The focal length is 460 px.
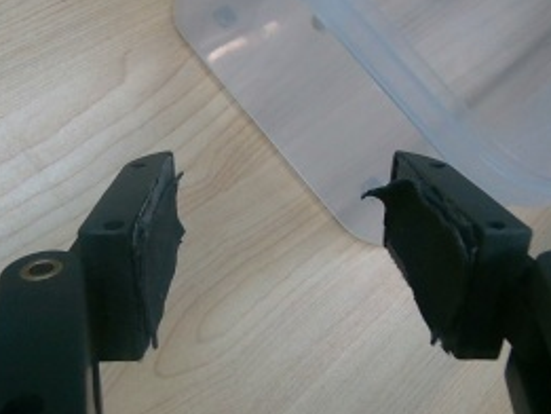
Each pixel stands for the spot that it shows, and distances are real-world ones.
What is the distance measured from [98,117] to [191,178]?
52 millimetres

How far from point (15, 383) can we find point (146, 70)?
0.193m

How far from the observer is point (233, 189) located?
0.216 meters

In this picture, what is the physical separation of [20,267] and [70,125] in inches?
5.86

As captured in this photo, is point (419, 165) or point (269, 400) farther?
point (269, 400)

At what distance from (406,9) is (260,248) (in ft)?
0.568

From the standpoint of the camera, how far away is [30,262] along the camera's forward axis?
0.240 feet

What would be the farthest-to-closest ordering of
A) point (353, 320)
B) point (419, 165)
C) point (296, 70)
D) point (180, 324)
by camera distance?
point (296, 70)
point (353, 320)
point (180, 324)
point (419, 165)

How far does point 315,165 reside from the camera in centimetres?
22.9

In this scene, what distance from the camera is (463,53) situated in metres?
0.277

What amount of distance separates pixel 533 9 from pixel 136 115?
266mm

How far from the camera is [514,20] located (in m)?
0.297

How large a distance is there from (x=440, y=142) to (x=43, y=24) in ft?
0.628

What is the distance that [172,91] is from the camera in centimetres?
22.1

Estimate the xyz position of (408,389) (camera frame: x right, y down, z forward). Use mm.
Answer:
(60, 83, 213)

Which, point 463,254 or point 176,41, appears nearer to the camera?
point 463,254

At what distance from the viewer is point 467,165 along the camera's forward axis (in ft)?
0.435

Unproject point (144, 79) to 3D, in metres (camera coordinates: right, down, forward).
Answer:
(-0.064, -0.063, 0.219)

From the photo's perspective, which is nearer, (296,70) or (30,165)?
(30,165)

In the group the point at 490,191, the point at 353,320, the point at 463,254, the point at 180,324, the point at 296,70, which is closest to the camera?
the point at 463,254

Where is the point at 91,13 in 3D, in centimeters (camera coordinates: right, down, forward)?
(-9.2, -9.7, 22.1)

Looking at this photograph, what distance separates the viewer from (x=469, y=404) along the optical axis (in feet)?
0.719

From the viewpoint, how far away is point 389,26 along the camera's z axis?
0.437ft
